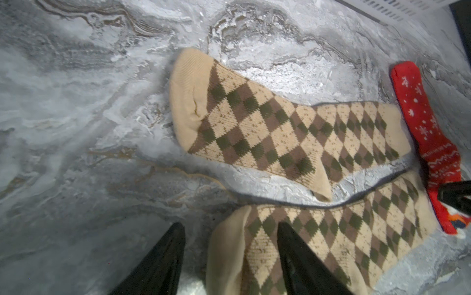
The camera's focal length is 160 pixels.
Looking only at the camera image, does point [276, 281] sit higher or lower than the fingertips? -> In the camera image, point [276, 281] appears lower than the fingertips.
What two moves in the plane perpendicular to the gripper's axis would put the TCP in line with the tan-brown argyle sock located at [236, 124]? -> Go 0.003 meters right and 0.035 meters up.
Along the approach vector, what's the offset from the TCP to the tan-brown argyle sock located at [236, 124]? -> The tan-brown argyle sock located at [236, 124]: 0.071 meters.
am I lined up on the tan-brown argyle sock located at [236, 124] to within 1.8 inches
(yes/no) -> yes
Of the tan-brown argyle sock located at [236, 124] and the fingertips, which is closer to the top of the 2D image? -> The tan-brown argyle sock located at [236, 124] is nearer the top of the 2D image than the fingertips.
